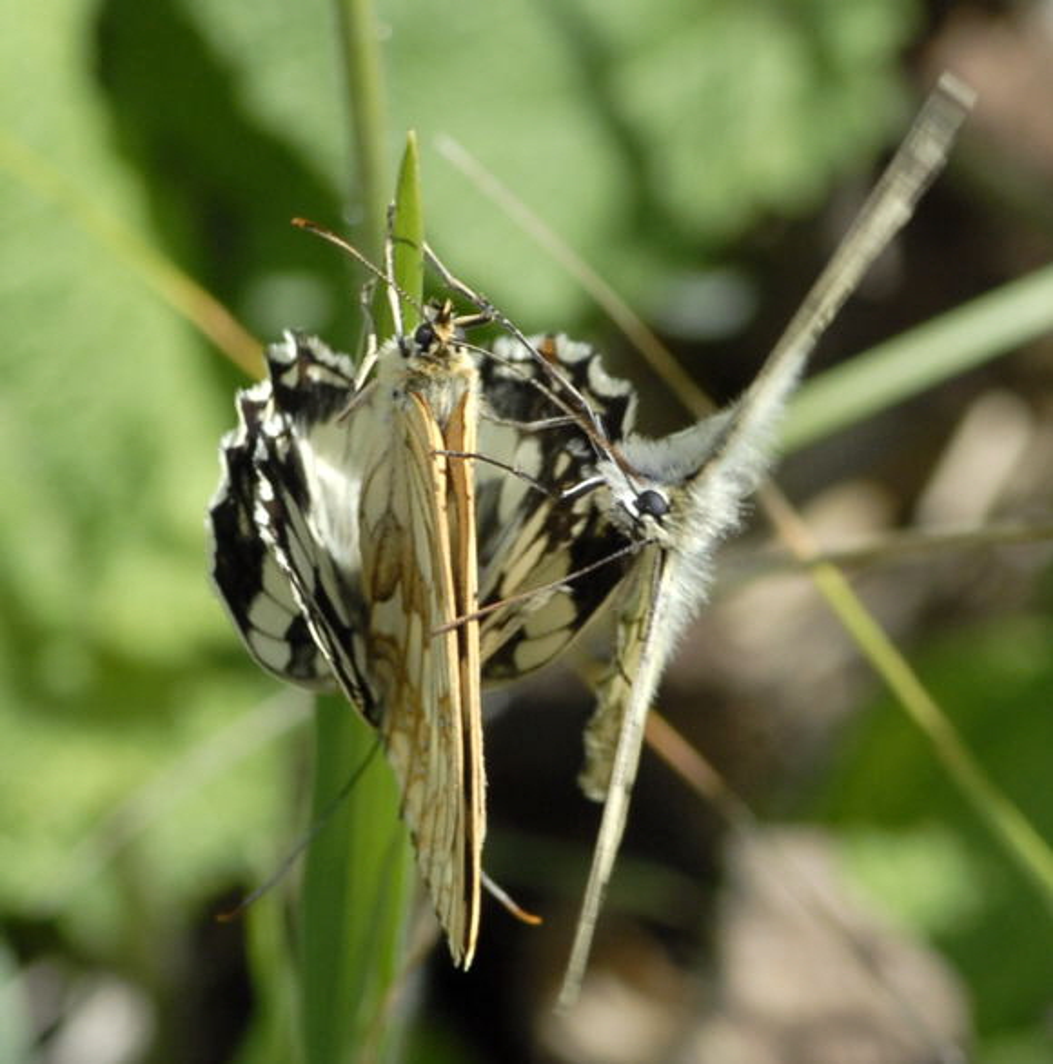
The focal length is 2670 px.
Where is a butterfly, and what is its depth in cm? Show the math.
Pixel: (712, 496)
Opposite edges: (560, 1004), (944, 75)
Apparent size = √((944 − 560)² + (1004 − 75)²) = 1005 px
True size ≈ 4.8 cm
Depth = focal length × true size ÷ apparent size = 2670 × 4.8 ÷ 1005 = 12.8 cm
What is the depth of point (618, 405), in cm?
13.1
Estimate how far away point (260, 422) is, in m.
0.125
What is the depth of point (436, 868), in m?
0.119
